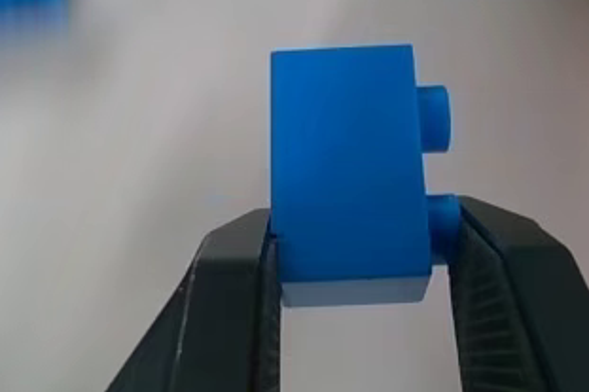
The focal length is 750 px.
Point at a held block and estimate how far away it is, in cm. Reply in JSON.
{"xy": [347, 165], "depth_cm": 9.3}
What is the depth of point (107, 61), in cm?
16.5
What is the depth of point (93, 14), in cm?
17.0
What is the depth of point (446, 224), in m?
0.092
